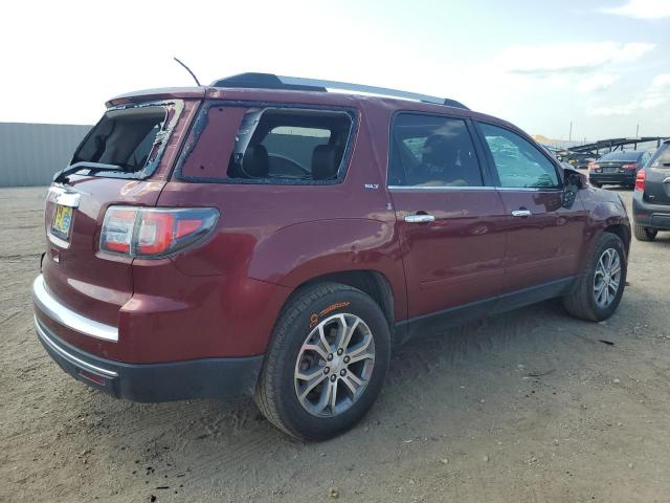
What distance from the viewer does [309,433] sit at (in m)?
2.71

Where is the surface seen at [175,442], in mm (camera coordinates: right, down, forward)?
(-843, 1009, 2801)

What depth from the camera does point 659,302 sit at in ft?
17.3

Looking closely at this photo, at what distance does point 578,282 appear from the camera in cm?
455

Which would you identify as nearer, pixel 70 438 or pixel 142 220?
pixel 142 220

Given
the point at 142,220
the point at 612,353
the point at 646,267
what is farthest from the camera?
the point at 646,267

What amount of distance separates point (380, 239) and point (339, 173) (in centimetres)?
42

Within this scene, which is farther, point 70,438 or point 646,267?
point 646,267

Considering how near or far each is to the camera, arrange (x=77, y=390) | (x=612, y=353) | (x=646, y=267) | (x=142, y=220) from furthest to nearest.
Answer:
(x=646, y=267), (x=612, y=353), (x=77, y=390), (x=142, y=220)

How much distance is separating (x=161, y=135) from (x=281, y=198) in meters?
0.63

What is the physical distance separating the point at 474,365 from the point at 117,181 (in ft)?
8.68

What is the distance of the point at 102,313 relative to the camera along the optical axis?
2361mm

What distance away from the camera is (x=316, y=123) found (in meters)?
2.98

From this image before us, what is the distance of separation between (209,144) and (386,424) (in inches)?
70.4

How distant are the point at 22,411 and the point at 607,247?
15.2 feet

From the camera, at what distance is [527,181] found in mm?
4031

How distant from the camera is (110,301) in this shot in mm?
2326

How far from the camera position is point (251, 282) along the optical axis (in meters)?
2.38

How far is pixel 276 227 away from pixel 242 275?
0.28 m

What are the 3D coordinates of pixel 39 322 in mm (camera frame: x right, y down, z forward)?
(-1578, 377, 2830)

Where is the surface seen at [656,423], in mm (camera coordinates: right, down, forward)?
(1820, 973, 2998)

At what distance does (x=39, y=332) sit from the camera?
2820 millimetres

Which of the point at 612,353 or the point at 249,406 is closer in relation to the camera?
the point at 249,406
